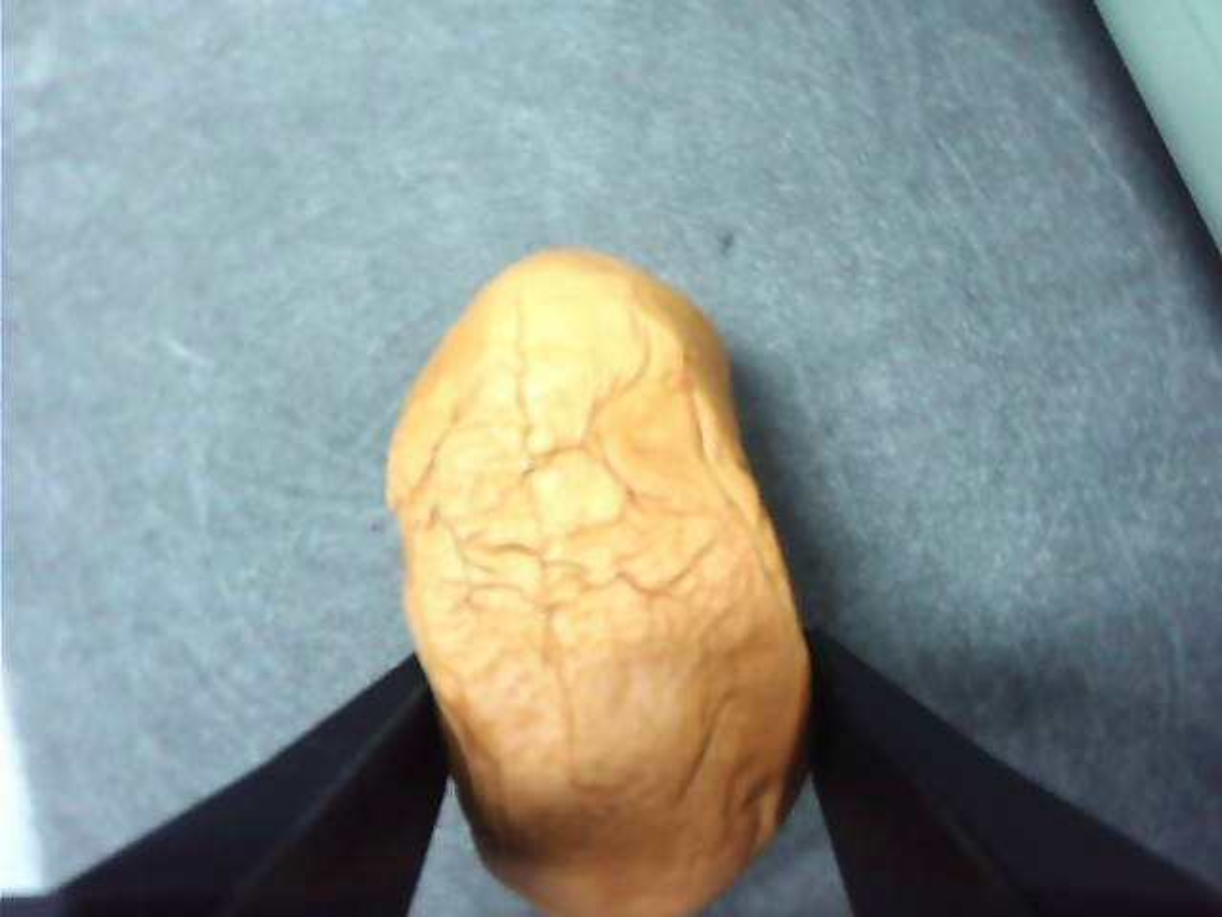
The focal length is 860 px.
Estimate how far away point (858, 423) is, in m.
0.15
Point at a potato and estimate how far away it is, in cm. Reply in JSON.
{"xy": [600, 600], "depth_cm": 9.4}
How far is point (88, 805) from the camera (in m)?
0.14
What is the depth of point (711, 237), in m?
0.16
